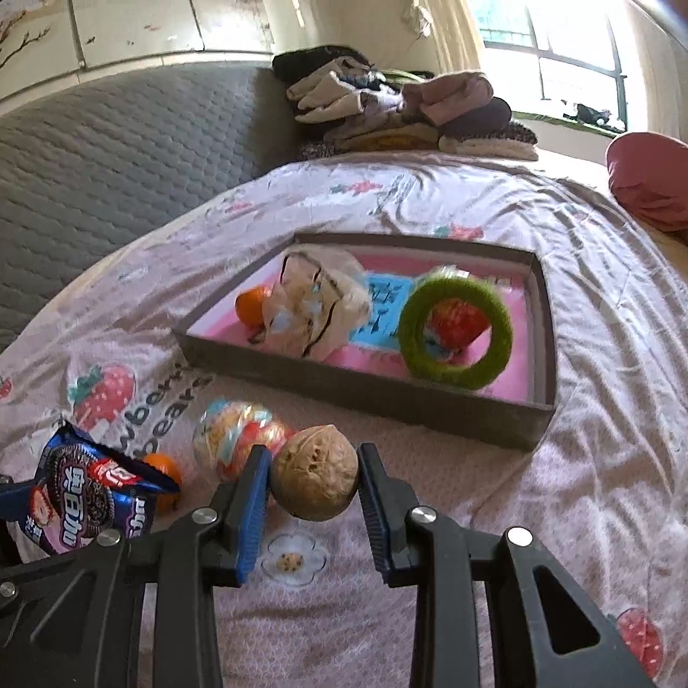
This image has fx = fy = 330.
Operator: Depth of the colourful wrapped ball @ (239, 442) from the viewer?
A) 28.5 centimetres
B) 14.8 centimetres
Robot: B) 14.8 centimetres
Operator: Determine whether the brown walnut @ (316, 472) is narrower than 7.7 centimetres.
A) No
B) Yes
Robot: B) Yes
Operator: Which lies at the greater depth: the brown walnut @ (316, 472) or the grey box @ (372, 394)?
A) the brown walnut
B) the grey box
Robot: B) the grey box
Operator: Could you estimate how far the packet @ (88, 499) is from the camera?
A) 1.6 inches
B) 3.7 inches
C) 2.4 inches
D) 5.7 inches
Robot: B) 3.7 inches
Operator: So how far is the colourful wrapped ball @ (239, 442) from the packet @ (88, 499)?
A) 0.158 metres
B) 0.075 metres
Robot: B) 0.075 metres
